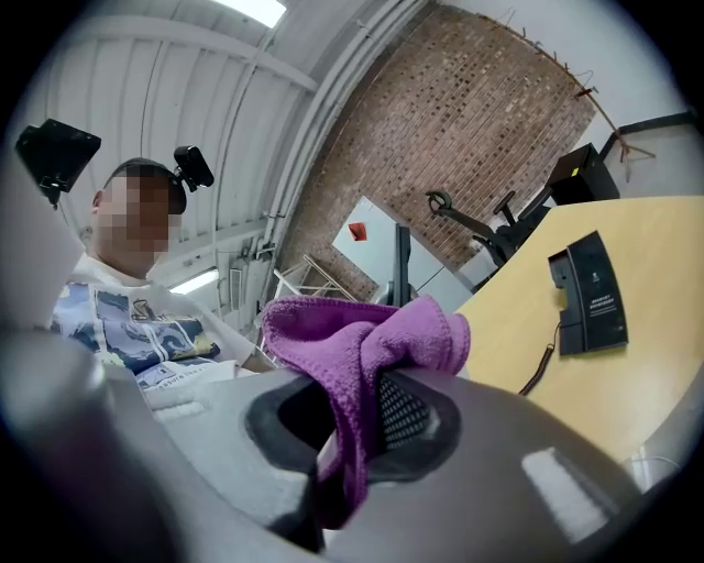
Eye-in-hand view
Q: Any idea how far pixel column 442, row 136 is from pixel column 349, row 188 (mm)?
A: Approximately 1059 mm.
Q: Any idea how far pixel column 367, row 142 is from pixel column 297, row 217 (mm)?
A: Approximately 1287 mm.
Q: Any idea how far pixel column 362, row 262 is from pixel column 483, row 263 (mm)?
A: Approximately 1213 mm.
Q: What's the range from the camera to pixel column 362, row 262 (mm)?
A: About 1363 mm.
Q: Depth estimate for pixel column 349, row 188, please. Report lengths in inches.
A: Around 67.0 in.
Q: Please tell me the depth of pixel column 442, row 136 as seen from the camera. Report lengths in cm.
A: About 111.9 cm.
